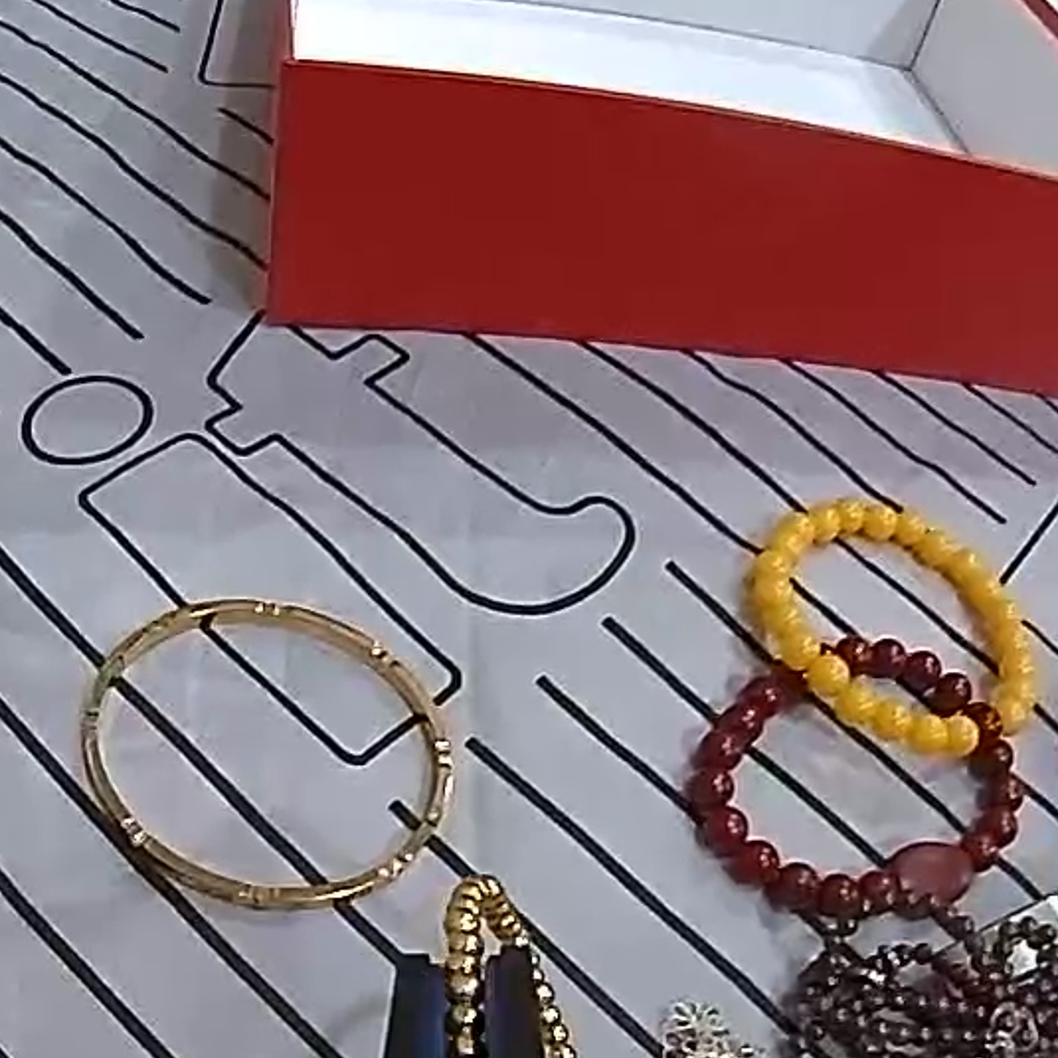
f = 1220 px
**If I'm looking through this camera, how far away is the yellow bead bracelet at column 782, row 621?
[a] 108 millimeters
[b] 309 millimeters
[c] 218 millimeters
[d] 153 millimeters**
[c]

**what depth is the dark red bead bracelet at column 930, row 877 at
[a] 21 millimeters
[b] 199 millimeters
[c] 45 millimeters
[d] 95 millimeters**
[b]

